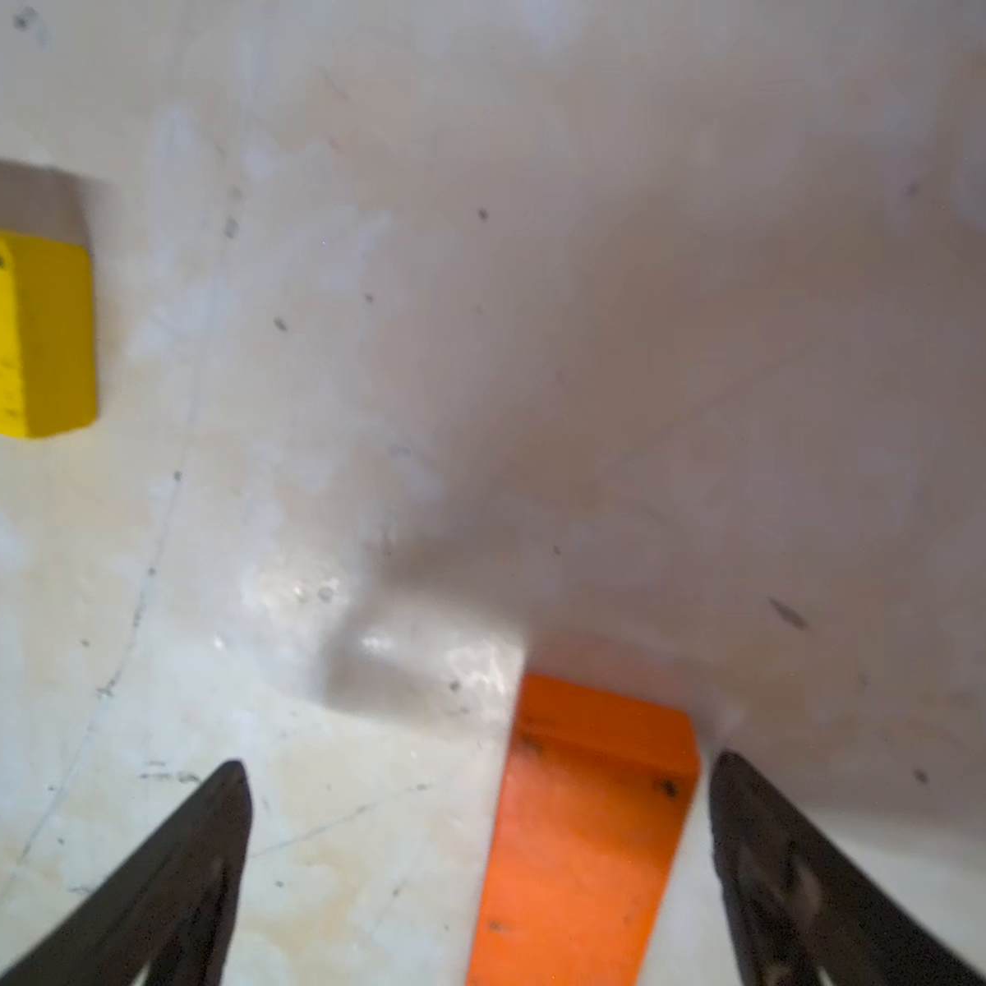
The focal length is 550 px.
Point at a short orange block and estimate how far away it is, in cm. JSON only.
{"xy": [603, 754], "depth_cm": 8.8}
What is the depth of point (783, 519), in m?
0.087
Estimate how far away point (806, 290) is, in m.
0.078
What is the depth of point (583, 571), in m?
0.095
